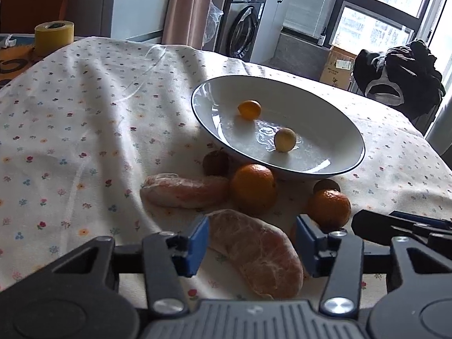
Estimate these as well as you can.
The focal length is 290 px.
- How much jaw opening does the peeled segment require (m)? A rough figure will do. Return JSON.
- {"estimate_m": 0.04}
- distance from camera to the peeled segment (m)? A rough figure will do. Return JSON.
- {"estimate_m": 0.20}
